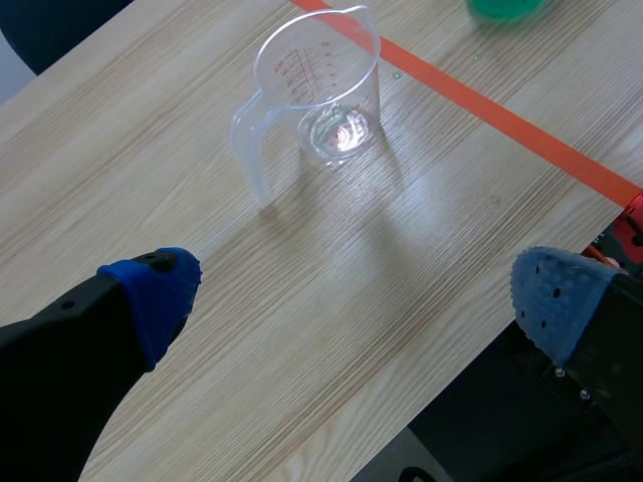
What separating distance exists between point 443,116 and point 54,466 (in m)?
0.340

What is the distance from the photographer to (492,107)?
0.326 metres

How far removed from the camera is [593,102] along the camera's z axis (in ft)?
1.004

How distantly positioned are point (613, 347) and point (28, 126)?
0.591 m

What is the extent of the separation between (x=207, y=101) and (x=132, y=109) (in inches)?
3.71

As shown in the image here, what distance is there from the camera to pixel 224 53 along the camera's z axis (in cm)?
43.3

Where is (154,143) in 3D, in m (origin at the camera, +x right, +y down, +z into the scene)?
(-0.176, -0.110, 0.406)

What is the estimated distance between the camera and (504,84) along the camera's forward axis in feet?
1.089

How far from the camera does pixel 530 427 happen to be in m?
0.423

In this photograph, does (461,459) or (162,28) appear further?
(162,28)

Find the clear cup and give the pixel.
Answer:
(319, 90)

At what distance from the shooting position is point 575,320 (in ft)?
0.272

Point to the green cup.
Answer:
(502,9)

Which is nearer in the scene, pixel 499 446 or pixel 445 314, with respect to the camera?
pixel 445 314

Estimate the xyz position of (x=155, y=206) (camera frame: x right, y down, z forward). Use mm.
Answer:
(-160, -41, 373)

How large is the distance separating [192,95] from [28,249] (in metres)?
0.228

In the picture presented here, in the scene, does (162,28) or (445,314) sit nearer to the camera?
(445,314)

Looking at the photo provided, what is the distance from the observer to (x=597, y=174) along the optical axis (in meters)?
0.285

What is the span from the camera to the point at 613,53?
31.8 cm
